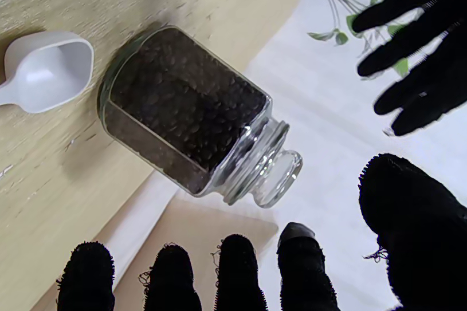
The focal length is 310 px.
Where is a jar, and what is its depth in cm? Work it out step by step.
Pixel: (184, 107)
Opposite edges: (112, 58), (289, 188)
Size in the image = sqrt((289 - 112)**2 + (188 - 58)**2) = 220 px
True size ~ 18.3 cm
Depth = focal length * true size / size in the image = 310 * 18.3 / 220 = 25.8 cm
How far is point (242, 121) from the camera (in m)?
0.249
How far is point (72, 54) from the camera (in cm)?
17.2
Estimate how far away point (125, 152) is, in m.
0.410
